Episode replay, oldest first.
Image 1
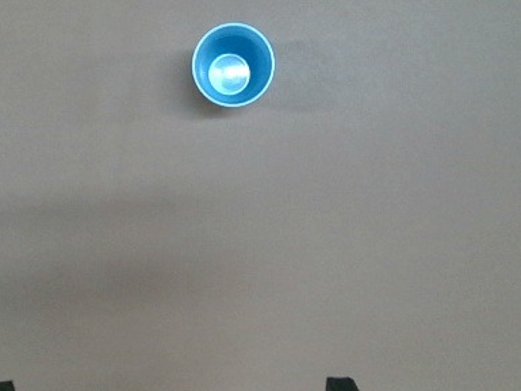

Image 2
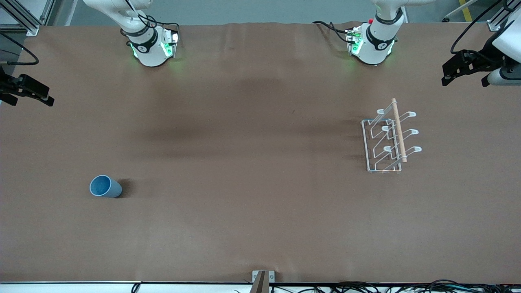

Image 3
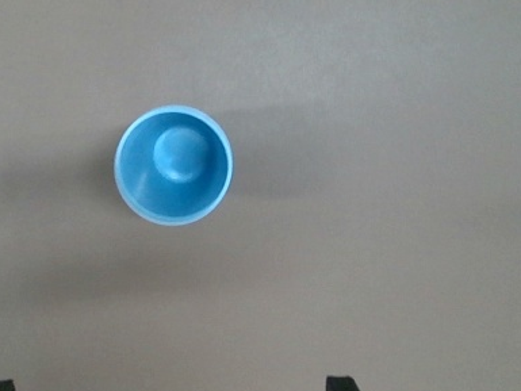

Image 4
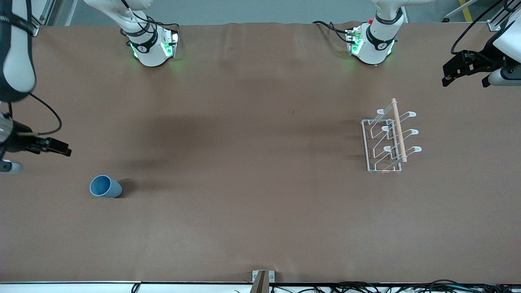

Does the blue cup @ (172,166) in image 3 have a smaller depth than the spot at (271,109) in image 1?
yes

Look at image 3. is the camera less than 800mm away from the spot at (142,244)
yes

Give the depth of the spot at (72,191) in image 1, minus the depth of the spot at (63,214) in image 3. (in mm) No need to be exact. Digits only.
163

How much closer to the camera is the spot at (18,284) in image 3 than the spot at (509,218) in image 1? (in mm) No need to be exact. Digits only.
204

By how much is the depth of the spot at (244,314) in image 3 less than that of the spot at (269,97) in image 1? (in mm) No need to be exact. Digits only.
138

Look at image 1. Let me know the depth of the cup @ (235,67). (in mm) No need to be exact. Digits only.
590

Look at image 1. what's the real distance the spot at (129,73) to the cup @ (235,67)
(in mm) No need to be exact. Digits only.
124

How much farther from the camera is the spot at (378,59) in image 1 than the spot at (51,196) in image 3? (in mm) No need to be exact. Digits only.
173

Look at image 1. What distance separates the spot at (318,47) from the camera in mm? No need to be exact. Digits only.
613

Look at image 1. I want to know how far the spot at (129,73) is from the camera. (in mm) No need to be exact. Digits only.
599

